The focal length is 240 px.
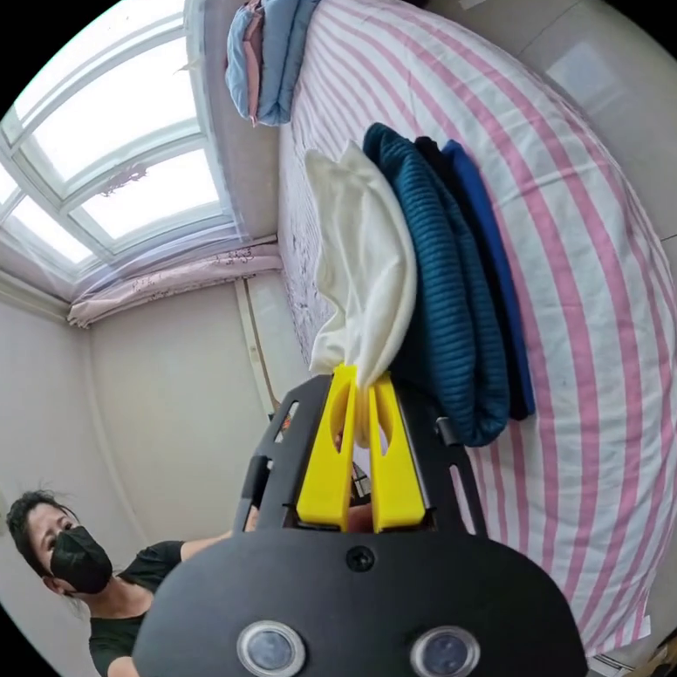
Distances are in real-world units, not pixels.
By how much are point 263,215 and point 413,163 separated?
87.91 inches

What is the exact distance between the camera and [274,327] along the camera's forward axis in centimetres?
262.2

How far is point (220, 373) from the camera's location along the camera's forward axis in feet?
7.947

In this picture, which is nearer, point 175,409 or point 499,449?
point 499,449

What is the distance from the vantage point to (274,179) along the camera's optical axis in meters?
1.654

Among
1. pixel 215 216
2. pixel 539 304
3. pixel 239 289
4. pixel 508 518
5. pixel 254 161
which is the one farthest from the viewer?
pixel 239 289

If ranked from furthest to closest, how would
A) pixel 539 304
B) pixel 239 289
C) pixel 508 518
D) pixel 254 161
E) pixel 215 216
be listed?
pixel 239 289
pixel 215 216
pixel 254 161
pixel 508 518
pixel 539 304

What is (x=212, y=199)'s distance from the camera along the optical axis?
6.574 feet

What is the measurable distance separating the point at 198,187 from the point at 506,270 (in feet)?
8.164

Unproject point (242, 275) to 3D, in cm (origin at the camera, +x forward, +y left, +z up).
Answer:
(247.9, 101.0, 68.0)

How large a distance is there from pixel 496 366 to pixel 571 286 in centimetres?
8.1

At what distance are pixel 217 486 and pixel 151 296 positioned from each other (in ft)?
6.927

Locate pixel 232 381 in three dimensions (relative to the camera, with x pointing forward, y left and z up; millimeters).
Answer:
(2435, 1124, -426)

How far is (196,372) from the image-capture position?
7.765 ft

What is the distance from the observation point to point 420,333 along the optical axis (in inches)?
6.35

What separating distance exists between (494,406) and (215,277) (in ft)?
8.813

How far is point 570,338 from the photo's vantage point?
0.123 metres

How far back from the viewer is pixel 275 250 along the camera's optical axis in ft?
8.005

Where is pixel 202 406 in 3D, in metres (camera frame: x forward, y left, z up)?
(2.305, 1.443, -0.672)

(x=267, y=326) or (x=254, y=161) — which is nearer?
(x=254, y=161)

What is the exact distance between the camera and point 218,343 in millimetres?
2483

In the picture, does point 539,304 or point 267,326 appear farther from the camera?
point 267,326

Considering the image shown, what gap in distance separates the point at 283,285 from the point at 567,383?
8.924 ft
